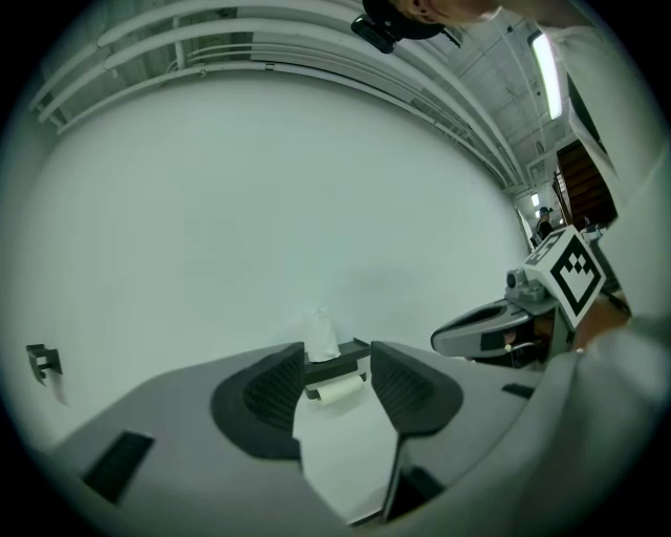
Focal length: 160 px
What's the camera's distance to the point at <328, 356> (m)? -> 0.280
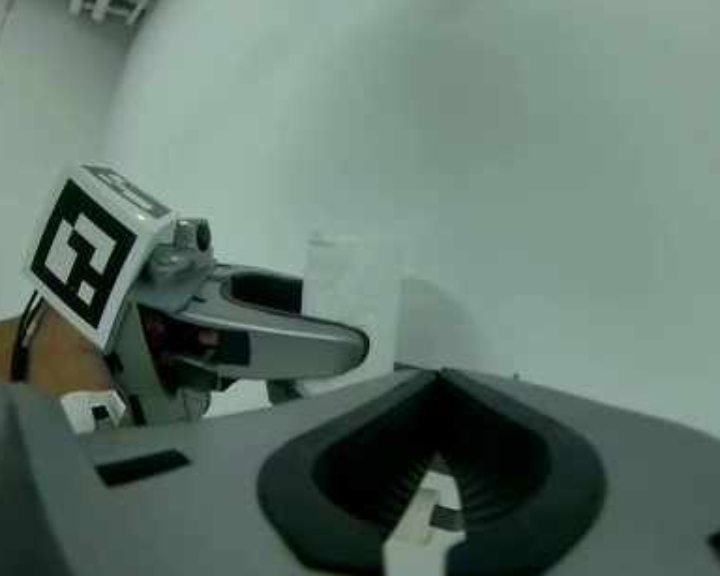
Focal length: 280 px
What's the camera's distance to the point at <552, 284> (m)? -> 0.169
